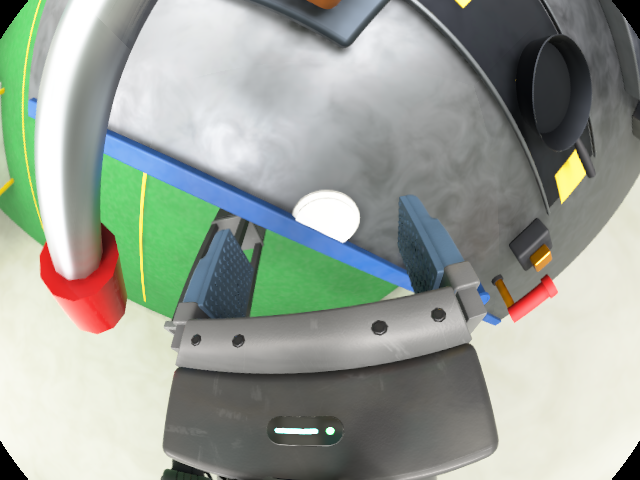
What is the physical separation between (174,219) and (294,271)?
97.0cm

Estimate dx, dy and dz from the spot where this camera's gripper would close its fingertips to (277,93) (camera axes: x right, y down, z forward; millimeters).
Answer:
(-45, -160, 81)

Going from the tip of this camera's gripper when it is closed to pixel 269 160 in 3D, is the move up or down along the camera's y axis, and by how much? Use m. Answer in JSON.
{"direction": "up", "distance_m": 0.098}

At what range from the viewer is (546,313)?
764mm

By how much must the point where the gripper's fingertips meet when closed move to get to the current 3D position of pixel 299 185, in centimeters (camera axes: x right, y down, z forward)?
(-2.6, -7.1, 16.4)

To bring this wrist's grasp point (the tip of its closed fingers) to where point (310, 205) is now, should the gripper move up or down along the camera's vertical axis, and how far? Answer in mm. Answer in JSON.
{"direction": "up", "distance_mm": 44}

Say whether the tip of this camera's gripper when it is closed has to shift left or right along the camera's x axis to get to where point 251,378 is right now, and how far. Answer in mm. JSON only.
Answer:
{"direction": "left", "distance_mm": 18}

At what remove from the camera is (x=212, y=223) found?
0.81 m

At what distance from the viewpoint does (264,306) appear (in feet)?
6.79

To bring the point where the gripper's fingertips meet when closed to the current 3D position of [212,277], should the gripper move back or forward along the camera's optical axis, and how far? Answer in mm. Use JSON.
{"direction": "back", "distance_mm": 33}

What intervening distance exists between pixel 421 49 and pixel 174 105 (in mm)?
297

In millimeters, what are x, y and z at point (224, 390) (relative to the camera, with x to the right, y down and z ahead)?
(-27, 43, 51)

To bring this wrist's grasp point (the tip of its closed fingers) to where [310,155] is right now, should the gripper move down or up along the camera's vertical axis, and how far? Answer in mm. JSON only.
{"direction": "up", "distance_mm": 102}

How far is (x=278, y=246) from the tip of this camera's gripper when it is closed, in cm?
143.9

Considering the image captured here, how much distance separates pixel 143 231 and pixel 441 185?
1.89 metres

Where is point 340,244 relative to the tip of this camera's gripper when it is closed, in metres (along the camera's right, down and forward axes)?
(0.033, 0.009, 0.215)

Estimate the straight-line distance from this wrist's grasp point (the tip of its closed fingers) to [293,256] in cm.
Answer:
149.8

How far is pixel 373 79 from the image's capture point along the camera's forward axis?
203mm

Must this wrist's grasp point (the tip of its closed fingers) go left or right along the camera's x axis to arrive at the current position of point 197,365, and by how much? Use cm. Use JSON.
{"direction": "left", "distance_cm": 3.8}

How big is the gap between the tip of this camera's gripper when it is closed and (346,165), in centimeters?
17.7
